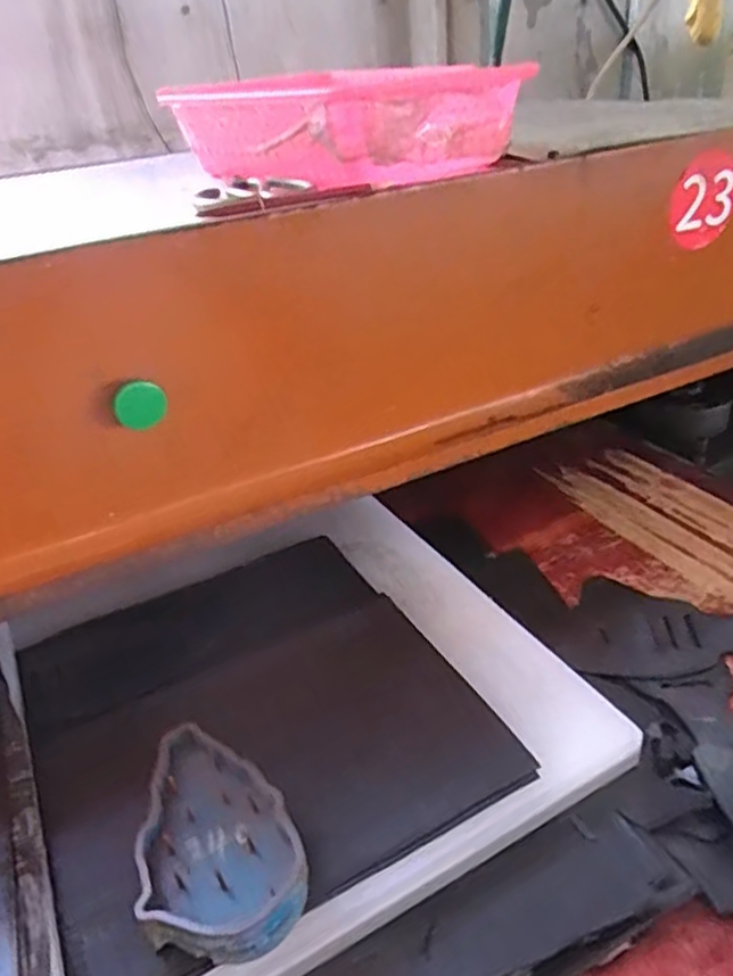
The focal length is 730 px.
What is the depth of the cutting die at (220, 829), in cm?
46.3
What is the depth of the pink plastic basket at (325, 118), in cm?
70.1
